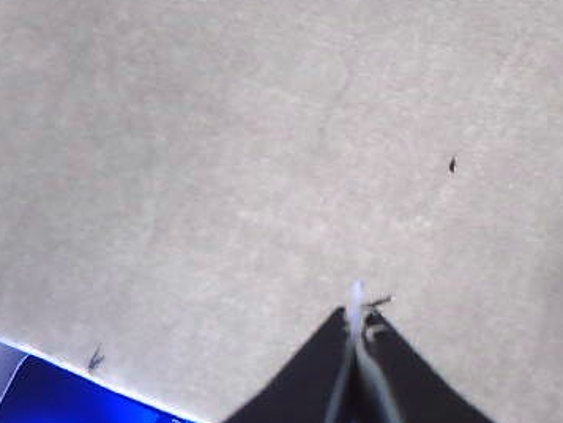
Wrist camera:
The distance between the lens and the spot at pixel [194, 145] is 31 centimeters.
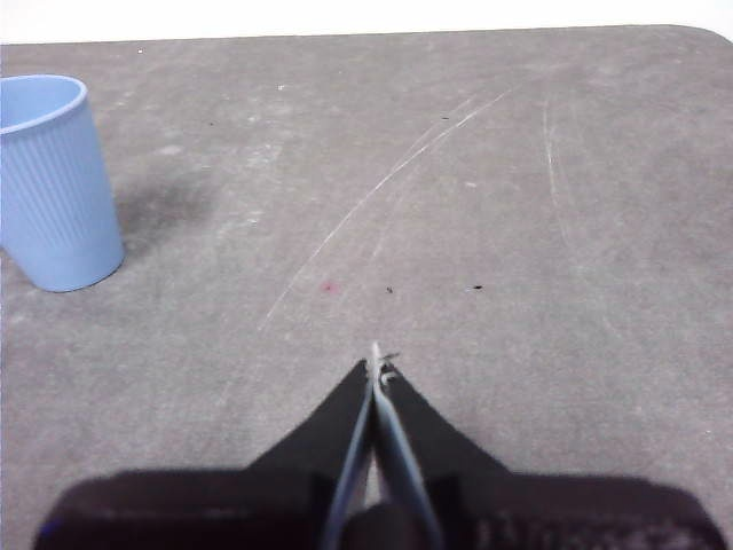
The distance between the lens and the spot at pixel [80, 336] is 28 centimeters.
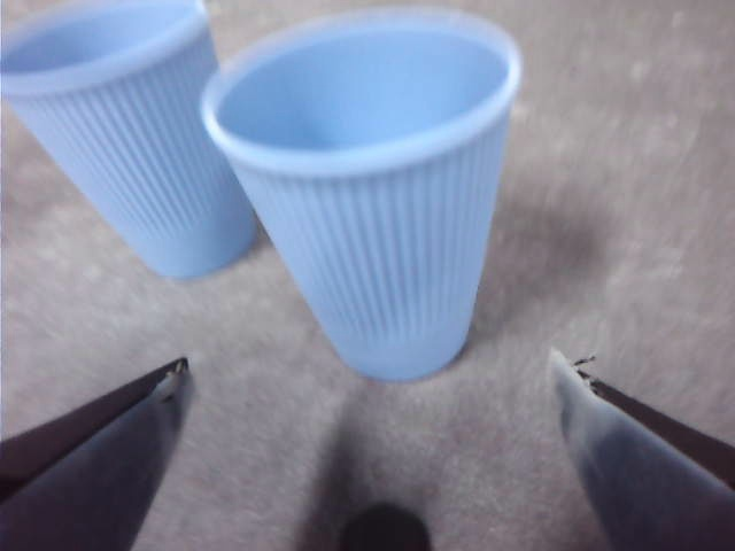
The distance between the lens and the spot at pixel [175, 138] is 19 centimeters.
